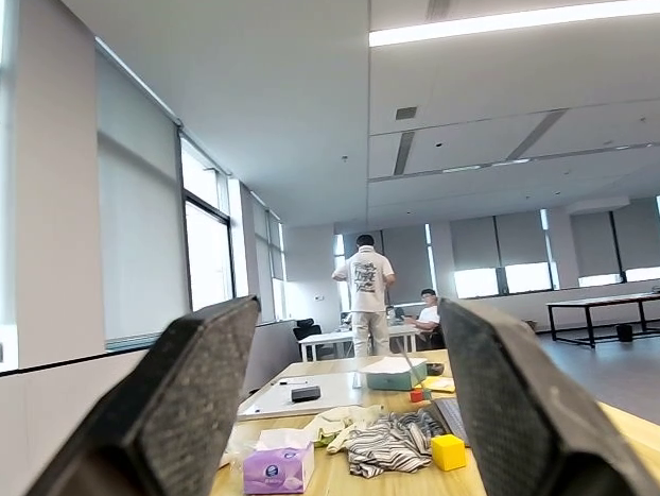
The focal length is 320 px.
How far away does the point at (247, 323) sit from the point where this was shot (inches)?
Close to 3.4 inches.
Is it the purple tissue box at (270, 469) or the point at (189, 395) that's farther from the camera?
The purple tissue box at (270, 469), I'd say.
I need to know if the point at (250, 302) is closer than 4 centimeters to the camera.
no
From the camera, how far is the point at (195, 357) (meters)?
0.064 meters from the camera.
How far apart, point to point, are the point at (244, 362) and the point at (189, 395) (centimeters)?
Roughly 2.2 centimeters in a straight line.
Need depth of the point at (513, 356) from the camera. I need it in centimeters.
I'd estimate 5.8 centimeters.
